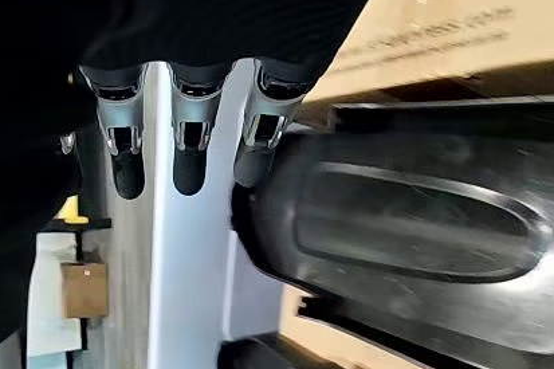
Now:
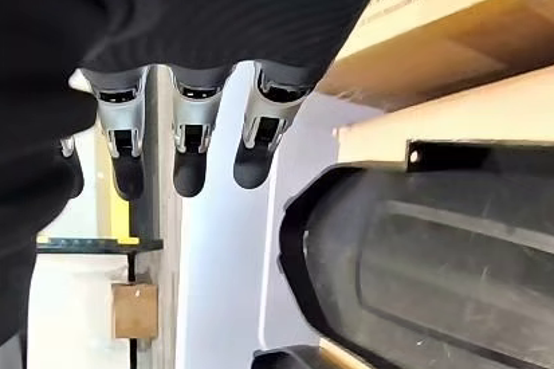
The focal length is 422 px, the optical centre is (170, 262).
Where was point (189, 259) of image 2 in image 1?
[161, 258]
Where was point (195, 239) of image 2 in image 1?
[166, 239]
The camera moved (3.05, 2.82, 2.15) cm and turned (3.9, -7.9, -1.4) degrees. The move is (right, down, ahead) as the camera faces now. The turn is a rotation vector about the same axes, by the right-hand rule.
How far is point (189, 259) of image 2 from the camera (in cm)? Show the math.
Same point in image 1: (161, 258)
Lens distortion: small
Without the rotation = (161, 258) rotated by (-3.9, 7.9, 1.4) degrees = (219, 287)
Shift in x = 219 − 189 = 30 px
Pixels from centre = 219 − 170 = 49 px
Depth = (focal length × move right − pixels from centre × move ahead) / shift = (422 × 3.05 − 49 × 2.15) / 30 = (1287.1 − 105.35) / 30 = 1181.75 / 30 = 39.4 cm
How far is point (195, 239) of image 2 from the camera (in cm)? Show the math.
Same point in image 1: (166, 239)
Lens distortion: small
Without the rotation = (166, 239) rotated by (-3.9, 7.9, 1.4) degrees = (225, 268)
Shift in x = 225 − 195 = 30 px
Pixels from centre = 225 − 170 = 55 px
Depth = (focal length × move right − pixels from centre × move ahead) / shift = (422 × 3.05 − 55 × 2.15) / 30 = (1287.1 − 118.25) / 30 = 1168.85 / 30 = 39.0 cm
